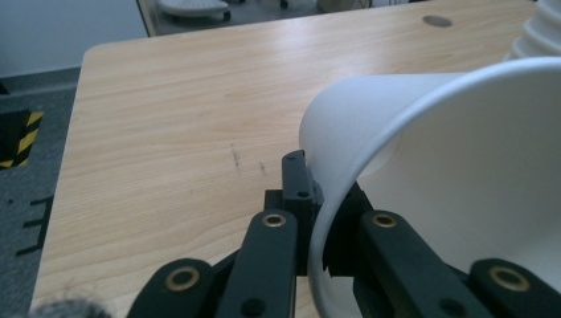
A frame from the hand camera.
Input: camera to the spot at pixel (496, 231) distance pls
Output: 13.1 centimetres
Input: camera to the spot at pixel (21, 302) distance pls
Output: 74.6 centimetres
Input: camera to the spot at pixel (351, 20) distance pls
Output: 48.3 centimetres
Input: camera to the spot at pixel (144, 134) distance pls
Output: 28.5 centimetres
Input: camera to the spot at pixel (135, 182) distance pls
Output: 24.4 centimetres
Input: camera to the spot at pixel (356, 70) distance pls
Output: 37.2 centimetres
